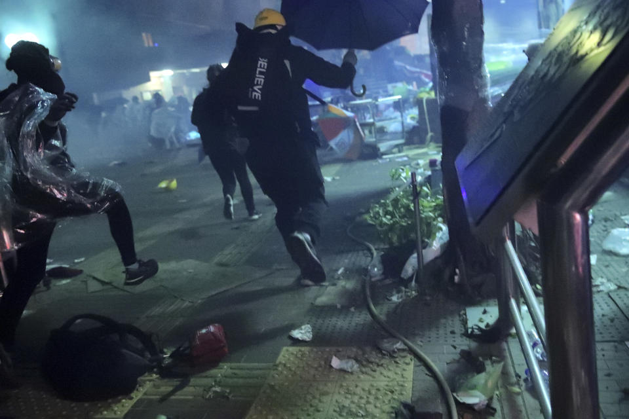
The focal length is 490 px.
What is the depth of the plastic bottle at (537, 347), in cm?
299.2
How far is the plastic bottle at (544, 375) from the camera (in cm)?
278.7
